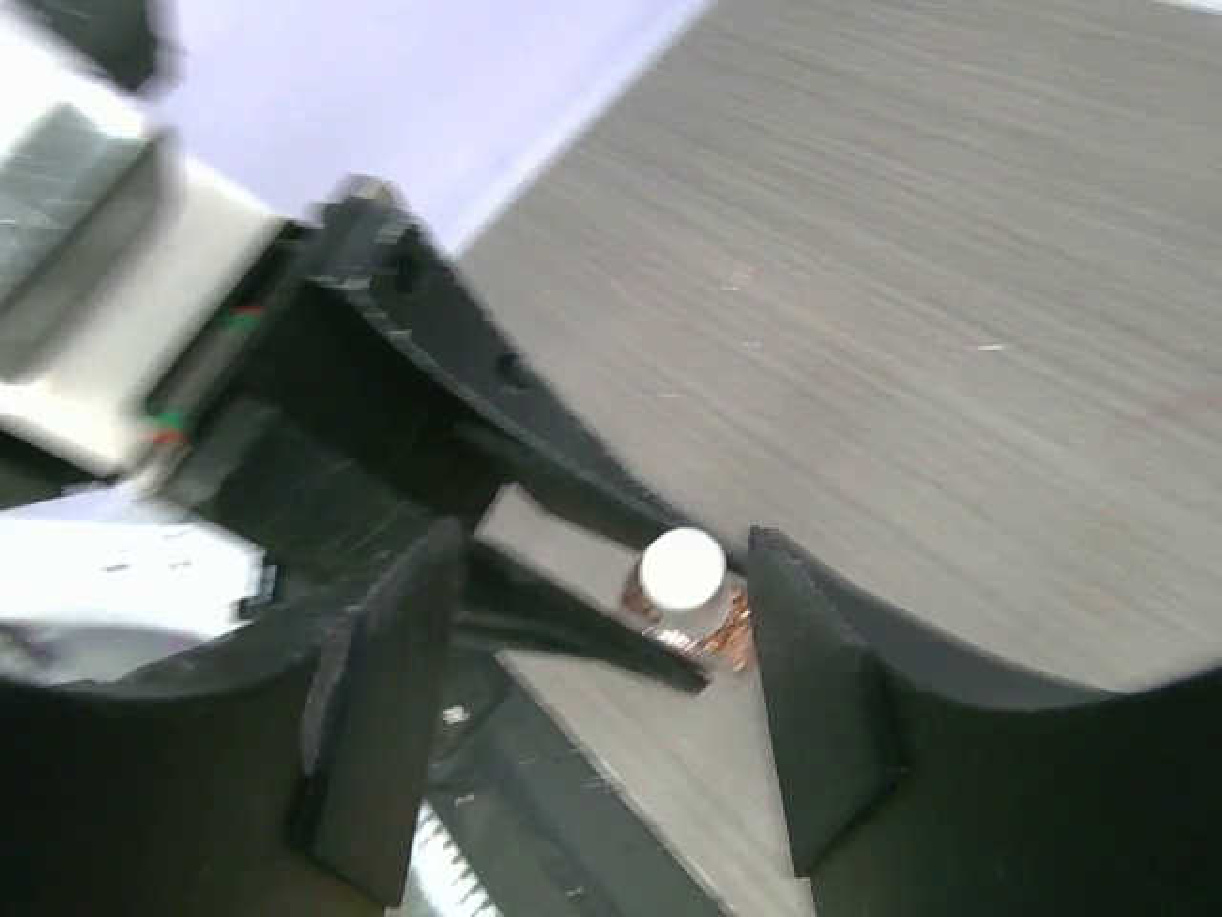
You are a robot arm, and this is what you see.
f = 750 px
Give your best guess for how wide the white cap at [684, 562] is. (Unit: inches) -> 0.6 inches
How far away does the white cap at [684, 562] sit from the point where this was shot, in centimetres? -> 14.1 centimetres
